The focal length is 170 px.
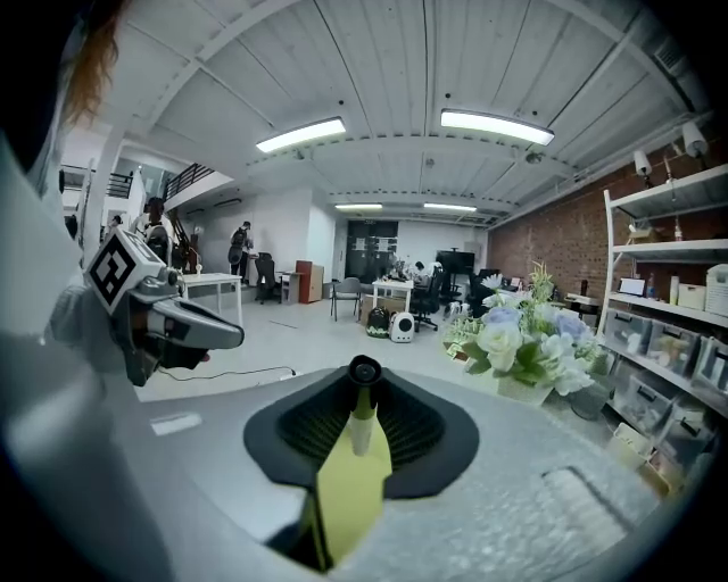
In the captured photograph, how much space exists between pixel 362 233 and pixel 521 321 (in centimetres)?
508.0

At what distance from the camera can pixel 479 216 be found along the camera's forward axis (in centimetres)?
409.0

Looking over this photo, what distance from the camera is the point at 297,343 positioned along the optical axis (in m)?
1.949

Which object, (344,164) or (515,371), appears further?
(344,164)

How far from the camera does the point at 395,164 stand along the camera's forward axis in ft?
8.724

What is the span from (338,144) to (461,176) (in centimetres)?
230.1

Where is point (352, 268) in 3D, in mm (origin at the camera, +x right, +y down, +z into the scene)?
(-376, -485, 5042)

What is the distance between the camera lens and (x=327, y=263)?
15.526ft

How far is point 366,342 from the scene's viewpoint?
218.0 cm

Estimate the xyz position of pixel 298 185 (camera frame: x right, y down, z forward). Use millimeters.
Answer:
(-1588, -2389, 3659)

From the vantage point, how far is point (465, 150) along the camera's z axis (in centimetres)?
176.3

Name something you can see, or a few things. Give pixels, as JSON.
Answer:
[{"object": "pen", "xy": [363, 412]}]

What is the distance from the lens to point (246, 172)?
260.9 centimetres

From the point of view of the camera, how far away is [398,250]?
16.240ft

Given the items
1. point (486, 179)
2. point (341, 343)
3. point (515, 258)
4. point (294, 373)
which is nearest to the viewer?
point (294, 373)

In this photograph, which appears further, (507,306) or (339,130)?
(339,130)

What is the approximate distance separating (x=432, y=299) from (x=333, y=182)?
3234mm

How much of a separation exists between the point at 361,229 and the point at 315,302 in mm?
2541
